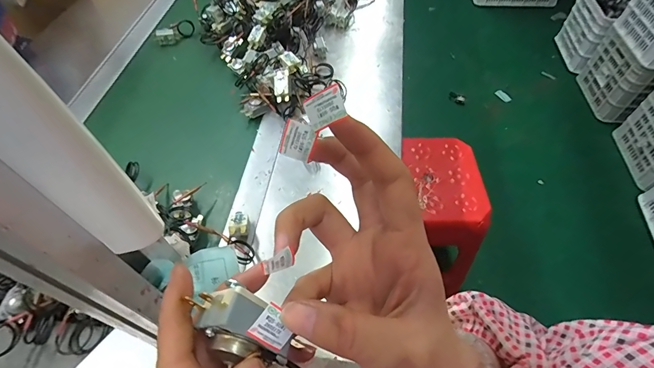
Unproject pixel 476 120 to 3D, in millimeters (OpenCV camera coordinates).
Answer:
(738, -316, 1700)

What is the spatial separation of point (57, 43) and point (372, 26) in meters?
0.822

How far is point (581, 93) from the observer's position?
1691 mm

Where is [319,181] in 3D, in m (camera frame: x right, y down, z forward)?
(-0.013, -0.004, 0.566)

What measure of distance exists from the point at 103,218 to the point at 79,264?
0.027m

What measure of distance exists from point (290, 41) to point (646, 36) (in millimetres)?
1532

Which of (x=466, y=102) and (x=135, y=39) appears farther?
(x=466, y=102)

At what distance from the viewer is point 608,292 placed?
1296 millimetres

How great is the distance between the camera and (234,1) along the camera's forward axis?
29.02 inches

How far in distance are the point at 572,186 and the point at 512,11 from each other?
1232 mm

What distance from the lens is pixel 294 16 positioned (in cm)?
80.3

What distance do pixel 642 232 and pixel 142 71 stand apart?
1.714m

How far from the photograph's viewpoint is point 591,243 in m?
1.354

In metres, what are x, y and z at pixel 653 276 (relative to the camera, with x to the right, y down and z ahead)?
(1.158, 0.329, 1.217)

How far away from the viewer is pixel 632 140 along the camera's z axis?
1452 millimetres

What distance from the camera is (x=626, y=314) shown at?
123.9 cm

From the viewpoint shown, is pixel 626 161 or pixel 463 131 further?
pixel 463 131

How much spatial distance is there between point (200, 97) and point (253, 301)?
2.522 feet

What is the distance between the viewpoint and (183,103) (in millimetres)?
817

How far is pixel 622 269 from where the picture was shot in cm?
127.5

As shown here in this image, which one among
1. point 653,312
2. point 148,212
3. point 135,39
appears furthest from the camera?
point 653,312

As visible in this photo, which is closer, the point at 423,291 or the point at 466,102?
the point at 423,291

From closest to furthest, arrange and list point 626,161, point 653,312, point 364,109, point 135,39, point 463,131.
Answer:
1. point 364,109
2. point 135,39
3. point 653,312
4. point 626,161
5. point 463,131
